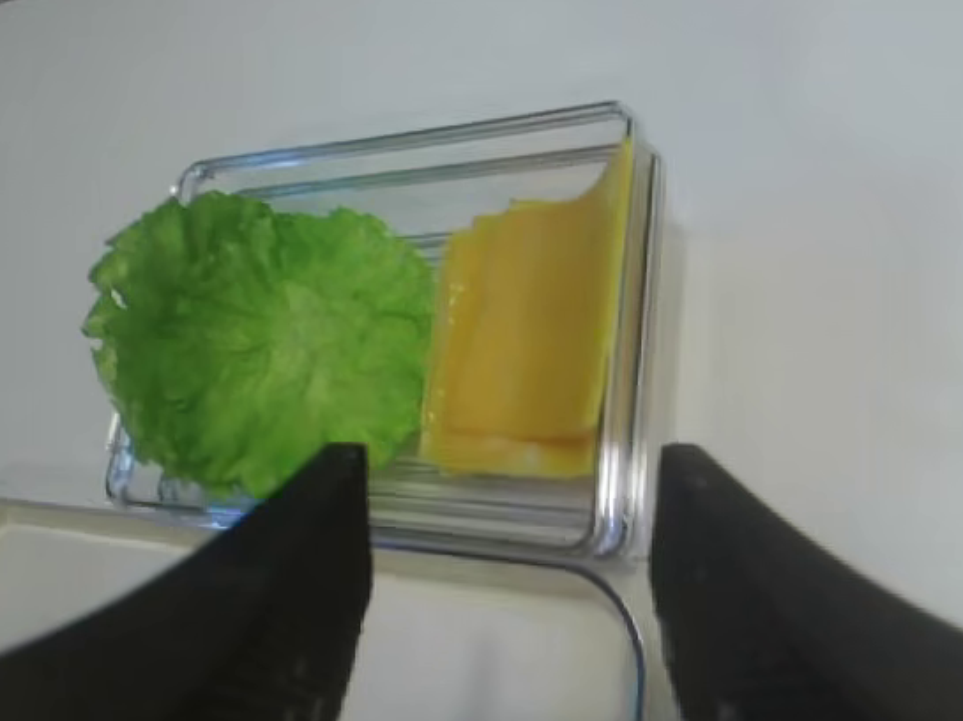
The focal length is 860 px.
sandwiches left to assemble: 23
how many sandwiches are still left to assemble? 23 sandwiches
Quick one: is the lettuce @ (253, 338) leftward of the tool tip? True or false? True.
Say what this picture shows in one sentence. A clear tray holding green lettuce and yellow-orange cheese slices sits on a white surface, with dark gripper fingers at the bottom of the view.
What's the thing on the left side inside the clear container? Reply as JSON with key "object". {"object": "lettuce"}
remaining TCP advance to the cheese @ (527, 338)? About 6.3 inches.
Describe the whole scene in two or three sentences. A transparent rectangular tray sits on a pale surface, with leafy green lettuce on the left and yellow-orange slices that look like cheese on the right. Two dark gripper fingers reach in from the bottom corners. The edge of another clear item shows between them.
Along the approach vector, what's the offset from the TCP to the lettuce @ (253, 338)? About 8.4 inches.
